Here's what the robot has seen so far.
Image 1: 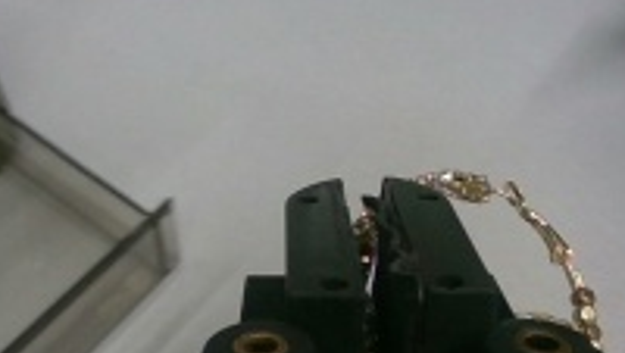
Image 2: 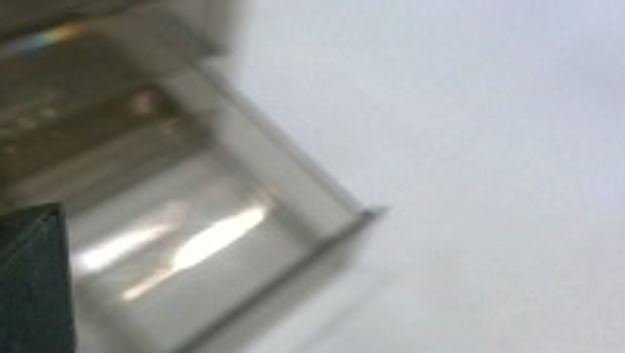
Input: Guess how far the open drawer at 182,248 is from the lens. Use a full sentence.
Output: Seen from the camera, the open drawer at 182,248 lies at a depth of 21.3 centimeters.
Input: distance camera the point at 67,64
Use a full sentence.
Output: From where the picture was taken, the point at 67,64 is about 17.3 centimeters away.
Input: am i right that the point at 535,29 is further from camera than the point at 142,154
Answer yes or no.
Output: yes
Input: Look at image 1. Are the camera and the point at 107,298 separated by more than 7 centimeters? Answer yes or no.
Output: yes
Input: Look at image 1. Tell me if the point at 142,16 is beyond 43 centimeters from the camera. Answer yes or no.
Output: no
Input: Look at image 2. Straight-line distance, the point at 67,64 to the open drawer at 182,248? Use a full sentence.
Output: The distance separating the point at 67,64 and the open drawer at 182,248 is roughly 6.9 centimeters.
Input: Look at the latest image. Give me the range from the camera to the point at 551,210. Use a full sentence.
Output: From where the picture was taken, the point at 551,210 is about 27.0 centimeters away.
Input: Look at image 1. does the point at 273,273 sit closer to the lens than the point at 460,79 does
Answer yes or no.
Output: yes
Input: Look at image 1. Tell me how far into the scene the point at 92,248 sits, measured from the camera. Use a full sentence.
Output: The point at 92,248 appears at a camera distance of 19.5 centimeters.
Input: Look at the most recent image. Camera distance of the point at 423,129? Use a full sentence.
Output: The point at 423,129 lies at roughly 28.4 centimeters from the camera.
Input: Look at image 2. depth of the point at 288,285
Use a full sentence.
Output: From where the picture was taken, the point at 288,285 is about 18.3 centimeters away.
